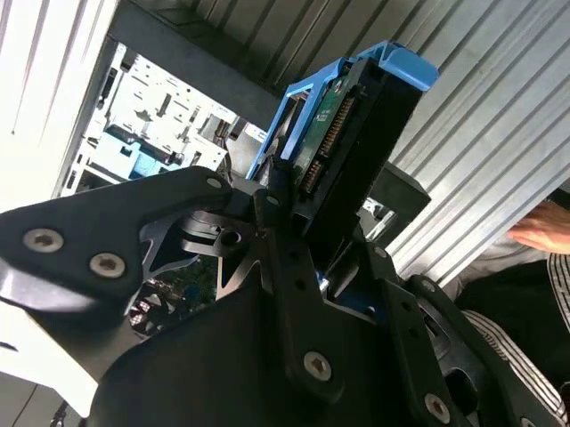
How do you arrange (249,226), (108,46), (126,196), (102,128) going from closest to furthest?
(126,196), (249,226), (108,46), (102,128)

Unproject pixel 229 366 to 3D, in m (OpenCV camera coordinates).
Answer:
(-0.010, 0.028, 0.064)

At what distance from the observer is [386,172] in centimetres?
37.2

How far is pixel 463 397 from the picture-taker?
9.3cm

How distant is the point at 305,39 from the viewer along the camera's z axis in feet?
1.526

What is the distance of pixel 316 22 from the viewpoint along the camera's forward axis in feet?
1.491

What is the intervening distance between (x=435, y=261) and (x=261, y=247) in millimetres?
634

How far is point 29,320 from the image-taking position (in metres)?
0.062

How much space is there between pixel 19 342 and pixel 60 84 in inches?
21.30

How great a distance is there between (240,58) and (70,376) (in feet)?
1.507

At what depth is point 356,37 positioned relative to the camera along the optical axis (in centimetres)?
46.4

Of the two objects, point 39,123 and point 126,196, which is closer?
point 126,196

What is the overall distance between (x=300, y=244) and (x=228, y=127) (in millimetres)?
291

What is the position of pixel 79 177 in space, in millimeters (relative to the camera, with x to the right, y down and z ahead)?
(-222, -38, 382)

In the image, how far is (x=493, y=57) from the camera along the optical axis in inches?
18.72

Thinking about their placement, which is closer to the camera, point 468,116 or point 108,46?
point 108,46

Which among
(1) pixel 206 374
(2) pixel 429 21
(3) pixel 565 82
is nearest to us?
(1) pixel 206 374

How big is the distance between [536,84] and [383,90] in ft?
1.733

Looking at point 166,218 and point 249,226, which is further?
point 249,226

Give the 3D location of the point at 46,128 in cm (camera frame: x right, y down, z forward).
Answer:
(-35.5, -12.5, 52.4)

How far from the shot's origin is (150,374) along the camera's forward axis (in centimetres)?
5.6

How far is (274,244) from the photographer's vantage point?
3.60 inches
